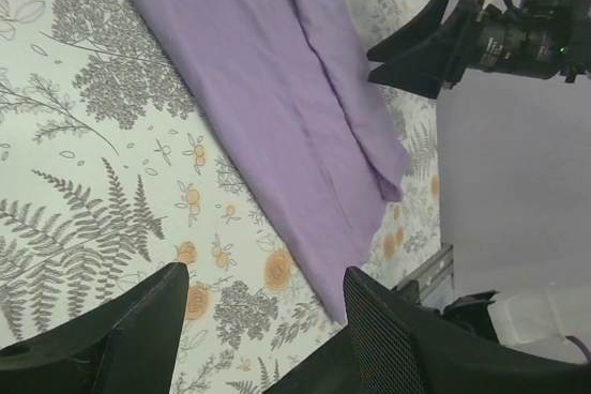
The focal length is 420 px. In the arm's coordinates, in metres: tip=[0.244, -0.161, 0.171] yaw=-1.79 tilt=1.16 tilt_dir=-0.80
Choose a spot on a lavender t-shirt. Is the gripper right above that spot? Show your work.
Lavender t-shirt: pixel (258, 34)
Spot straight below the gripper: (58, 250)
Error right in the picture ≈ 0.168 m
Error up in the picture ≈ 0.182 m
Picture right, in the arm's axes = (cos(yaw), sin(yaw)) = (cos(-1.79), sin(-1.79)) = (-0.217, -0.976)
Picture up, in the arm's axes = (-sin(yaw), cos(yaw)) = (0.976, -0.217)
Move = error right · picture right + error up · picture up = 0.168 · (-0.217, -0.976) + 0.182 · (0.976, -0.217) = (0.141, -0.203) m
Goal = tip + move = (0.244, -0.161) + (0.141, -0.203) = (0.385, -0.364) m
Length of the move = √(0.141² + (-0.203)²) = 0.247 m
Lined up (within 0.02 m)? 0.247 ≥ 0.02, so no
